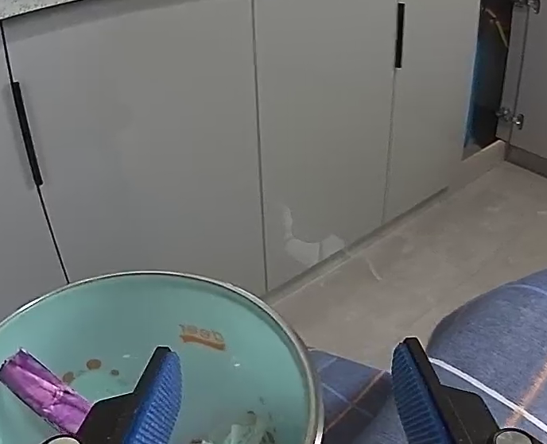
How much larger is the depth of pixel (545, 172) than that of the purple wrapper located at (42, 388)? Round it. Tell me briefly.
Pixel (545, 172) is 139 centimetres farther back.
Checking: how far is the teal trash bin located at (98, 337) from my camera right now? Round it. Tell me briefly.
Roughly 35 centimetres from the viewpoint.
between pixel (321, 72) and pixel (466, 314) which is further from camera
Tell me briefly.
Pixel (321, 72), by depth.
